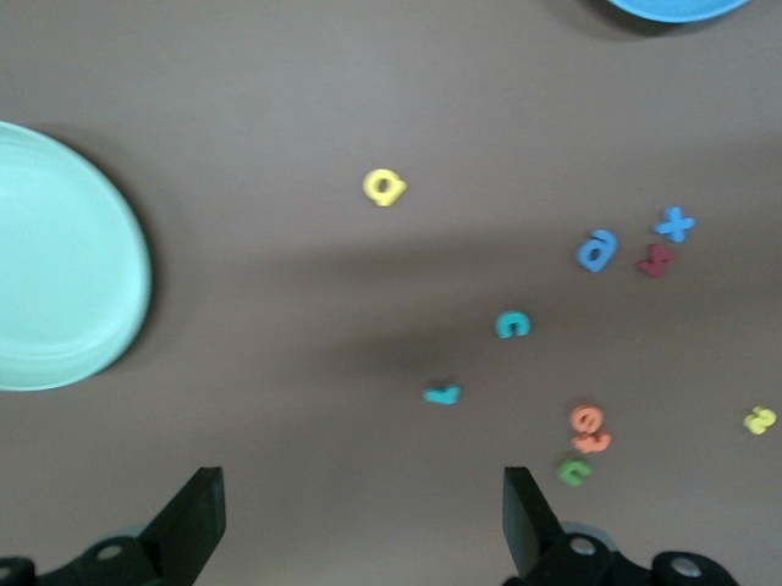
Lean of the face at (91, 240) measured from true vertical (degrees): 86
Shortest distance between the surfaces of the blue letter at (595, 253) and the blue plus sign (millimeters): 36
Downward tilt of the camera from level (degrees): 75
